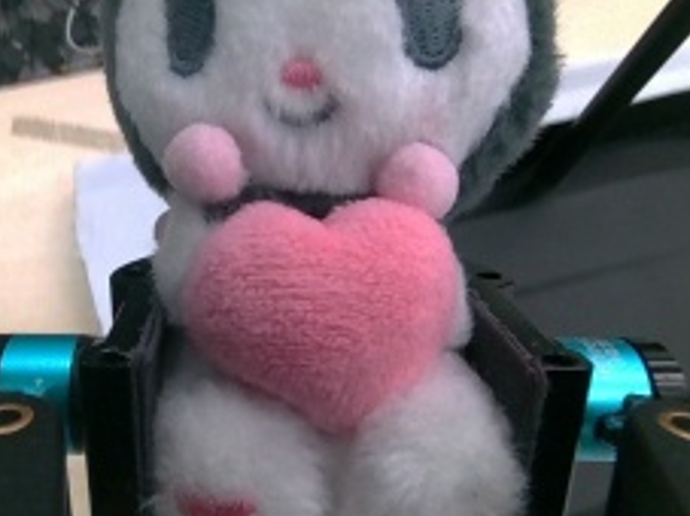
Estimate the depth separation of point 13,59 relative to the grey-and-white plush toy seen at 311,262. Give it in millimetres. Use a full sentence.
Point 13,59 is farther from the camera than the grey-and-white plush toy seen at 311,262 by 1061 millimeters.
How far away does point 281,292 sit from the point where this was shot in millimetres? Use a full sentence.
Seen from the camera, point 281,292 lies at a depth of 58 millimeters.
Please estimate how far point 13,59 lies from the grey-and-white plush toy seen at 311,262. Give it in millimetres. Use a full sentence.
The estimated distance from the grey-and-white plush toy seen at 311,262 to point 13,59 is 1268 millimeters.
distance from camera to point 138,62 in millimetres? Use a full sentence.
Along the camera's viewing axis, point 138,62 is 69 millimeters out.
